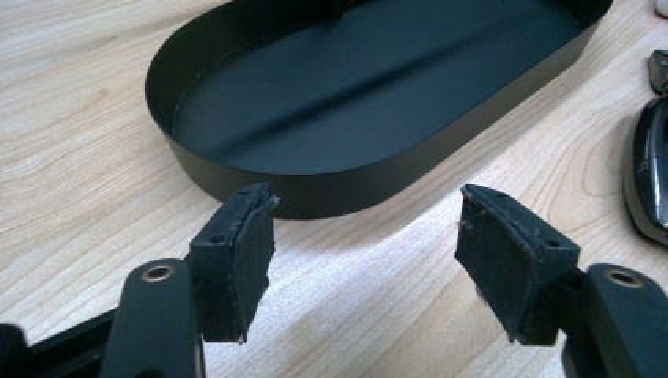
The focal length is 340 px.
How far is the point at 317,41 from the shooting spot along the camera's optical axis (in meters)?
0.229

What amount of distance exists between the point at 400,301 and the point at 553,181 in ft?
0.313

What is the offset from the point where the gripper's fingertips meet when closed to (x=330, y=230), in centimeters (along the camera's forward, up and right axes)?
(3.1, -1.1, -1.2)

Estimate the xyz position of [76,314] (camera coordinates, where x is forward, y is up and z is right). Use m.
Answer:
(0.124, -0.046, -0.094)

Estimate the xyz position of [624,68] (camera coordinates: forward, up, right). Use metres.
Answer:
(0.211, 0.075, 0.182)

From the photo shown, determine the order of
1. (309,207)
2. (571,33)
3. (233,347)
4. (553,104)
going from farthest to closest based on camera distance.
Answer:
(571,33)
(553,104)
(309,207)
(233,347)

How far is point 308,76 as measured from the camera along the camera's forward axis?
0.205 meters

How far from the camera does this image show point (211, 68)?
21.0 cm

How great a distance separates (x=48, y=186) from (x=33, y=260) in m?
0.040

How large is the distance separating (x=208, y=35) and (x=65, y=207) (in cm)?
11.9

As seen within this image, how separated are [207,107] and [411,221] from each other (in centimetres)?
12.7

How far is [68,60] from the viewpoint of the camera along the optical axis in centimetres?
22.5

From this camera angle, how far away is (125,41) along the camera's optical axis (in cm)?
23.9

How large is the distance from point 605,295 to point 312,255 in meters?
0.097

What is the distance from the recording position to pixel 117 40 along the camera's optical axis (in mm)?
240

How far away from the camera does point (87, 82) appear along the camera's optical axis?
8.26 inches

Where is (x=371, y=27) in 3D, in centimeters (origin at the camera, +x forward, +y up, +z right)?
(24.0, 11.3, 2.7)

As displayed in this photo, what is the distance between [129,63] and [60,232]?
0.127m

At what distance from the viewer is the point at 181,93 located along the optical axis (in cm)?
19.3

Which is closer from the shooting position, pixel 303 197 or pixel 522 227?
pixel 522 227

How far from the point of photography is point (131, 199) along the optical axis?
0.155 m

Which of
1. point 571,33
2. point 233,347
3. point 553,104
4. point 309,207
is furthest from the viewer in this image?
point 571,33

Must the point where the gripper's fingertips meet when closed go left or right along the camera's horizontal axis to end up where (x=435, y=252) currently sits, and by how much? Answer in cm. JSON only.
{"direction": "right", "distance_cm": 3.1}

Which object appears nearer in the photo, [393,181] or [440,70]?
[393,181]

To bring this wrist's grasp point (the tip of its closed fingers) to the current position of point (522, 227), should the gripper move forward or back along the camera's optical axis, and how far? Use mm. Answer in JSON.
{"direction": "back", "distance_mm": 40}

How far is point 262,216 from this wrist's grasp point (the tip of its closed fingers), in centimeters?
3.8

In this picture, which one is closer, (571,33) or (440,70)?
(440,70)
